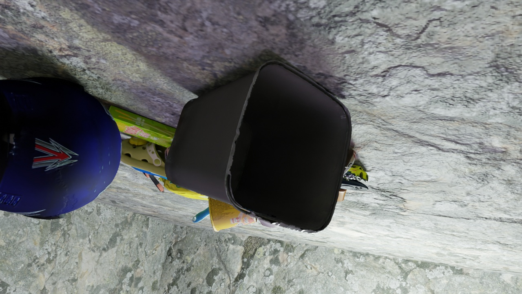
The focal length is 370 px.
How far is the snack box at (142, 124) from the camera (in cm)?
81.3
